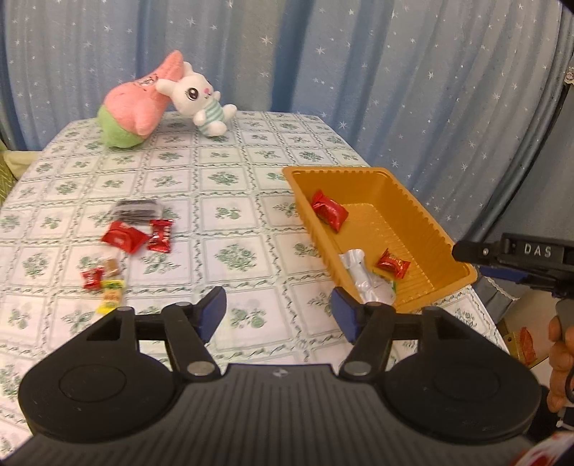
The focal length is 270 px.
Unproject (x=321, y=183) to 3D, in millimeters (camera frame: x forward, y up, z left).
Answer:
(434, 72, -69)

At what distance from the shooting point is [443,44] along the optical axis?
60.1 centimetres

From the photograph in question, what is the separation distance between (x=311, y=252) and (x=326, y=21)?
70.8 centimetres

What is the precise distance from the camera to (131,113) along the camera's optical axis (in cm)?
42.9

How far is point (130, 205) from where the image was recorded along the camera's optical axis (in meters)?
0.350

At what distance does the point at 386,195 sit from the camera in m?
0.457

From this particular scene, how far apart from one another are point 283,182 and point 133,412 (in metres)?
0.456

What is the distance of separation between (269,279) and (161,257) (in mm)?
142

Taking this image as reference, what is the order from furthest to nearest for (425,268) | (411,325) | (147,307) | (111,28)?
1. (111,28)
2. (425,268)
3. (147,307)
4. (411,325)

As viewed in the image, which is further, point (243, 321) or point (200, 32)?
point (200, 32)

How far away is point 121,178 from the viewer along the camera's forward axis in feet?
1.362

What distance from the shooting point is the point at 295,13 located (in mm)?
628

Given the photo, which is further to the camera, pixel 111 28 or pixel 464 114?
pixel 464 114

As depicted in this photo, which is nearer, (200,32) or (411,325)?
(411,325)

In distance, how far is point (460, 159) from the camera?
974 millimetres

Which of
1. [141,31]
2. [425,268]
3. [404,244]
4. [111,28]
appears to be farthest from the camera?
[141,31]

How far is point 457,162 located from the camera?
0.987 metres

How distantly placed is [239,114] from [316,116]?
28.2 cm

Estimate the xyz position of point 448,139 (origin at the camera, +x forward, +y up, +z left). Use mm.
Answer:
(930, 371, -715)

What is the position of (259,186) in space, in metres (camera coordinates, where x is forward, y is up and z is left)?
(0.460, 0.070, 0.035)

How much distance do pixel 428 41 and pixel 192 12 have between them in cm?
74.9

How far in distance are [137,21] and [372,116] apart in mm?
887

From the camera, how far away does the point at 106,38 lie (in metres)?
0.581
